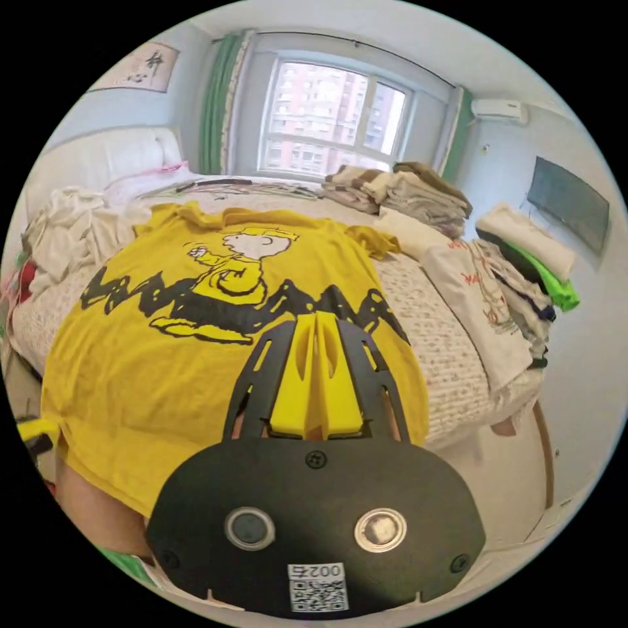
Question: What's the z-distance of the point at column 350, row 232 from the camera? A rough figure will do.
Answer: approx. 43 centimetres

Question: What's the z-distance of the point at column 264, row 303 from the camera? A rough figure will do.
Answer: approx. 24 centimetres

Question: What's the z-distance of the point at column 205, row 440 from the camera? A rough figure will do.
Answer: approx. 14 centimetres

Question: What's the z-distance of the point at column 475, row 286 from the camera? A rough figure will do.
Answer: approx. 34 centimetres

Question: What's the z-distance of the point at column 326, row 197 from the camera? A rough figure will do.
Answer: approx. 96 centimetres

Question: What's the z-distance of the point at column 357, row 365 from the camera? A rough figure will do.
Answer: approx. 8 centimetres

